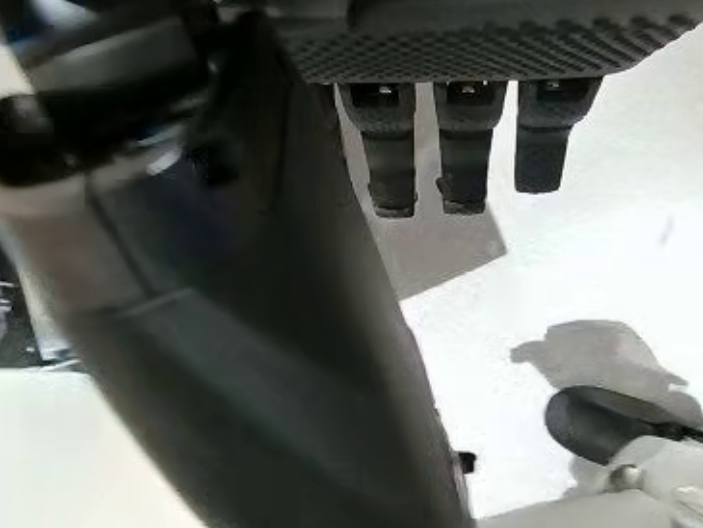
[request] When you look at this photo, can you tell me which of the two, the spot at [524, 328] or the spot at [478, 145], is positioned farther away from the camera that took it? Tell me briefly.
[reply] the spot at [524, 328]
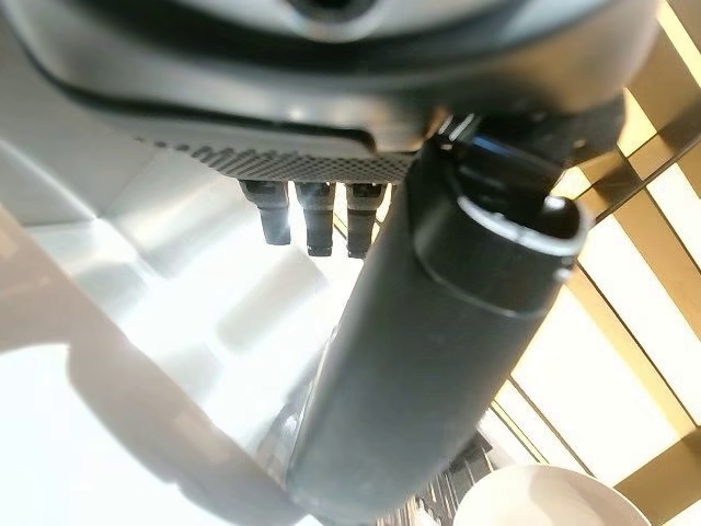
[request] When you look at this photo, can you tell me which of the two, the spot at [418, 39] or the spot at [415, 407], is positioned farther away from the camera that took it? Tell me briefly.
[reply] the spot at [415, 407]
